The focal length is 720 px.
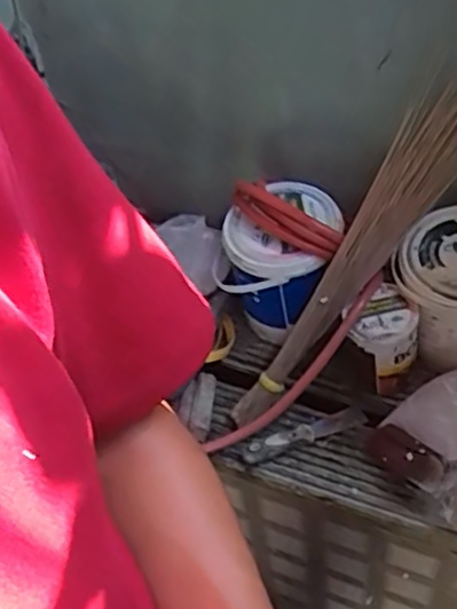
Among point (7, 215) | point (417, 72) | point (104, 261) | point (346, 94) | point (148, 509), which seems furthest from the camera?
point (346, 94)

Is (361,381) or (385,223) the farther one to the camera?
(361,381)

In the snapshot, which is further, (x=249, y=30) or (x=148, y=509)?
(x=249, y=30)

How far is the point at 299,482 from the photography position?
99.7 cm

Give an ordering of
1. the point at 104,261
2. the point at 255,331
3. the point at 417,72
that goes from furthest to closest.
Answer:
the point at 255,331 → the point at 417,72 → the point at 104,261

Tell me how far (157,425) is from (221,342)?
740 mm

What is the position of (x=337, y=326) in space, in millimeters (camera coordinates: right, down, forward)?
(153, 32, 999)

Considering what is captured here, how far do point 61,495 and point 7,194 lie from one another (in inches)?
4.30

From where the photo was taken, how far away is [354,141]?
1.045m

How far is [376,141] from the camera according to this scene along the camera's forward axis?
102.0cm

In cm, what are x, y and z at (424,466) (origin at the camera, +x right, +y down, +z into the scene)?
(26.0, 21.5, 93.3)

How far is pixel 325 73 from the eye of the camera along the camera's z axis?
102.6 cm

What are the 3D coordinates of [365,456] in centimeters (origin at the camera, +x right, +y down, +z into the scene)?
(19.8, 21.8, 101.5)

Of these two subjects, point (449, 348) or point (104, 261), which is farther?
point (449, 348)

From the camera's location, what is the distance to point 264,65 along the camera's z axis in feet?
3.547

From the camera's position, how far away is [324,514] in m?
0.992

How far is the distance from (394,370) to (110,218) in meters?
0.777

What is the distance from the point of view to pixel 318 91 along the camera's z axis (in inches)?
41.24

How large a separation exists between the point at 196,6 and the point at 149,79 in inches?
5.22

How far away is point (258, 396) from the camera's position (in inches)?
41.29

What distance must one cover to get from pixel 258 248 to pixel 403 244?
209 mm

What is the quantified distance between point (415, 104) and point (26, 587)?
85.5 centimetres

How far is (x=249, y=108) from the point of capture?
3.686 feet
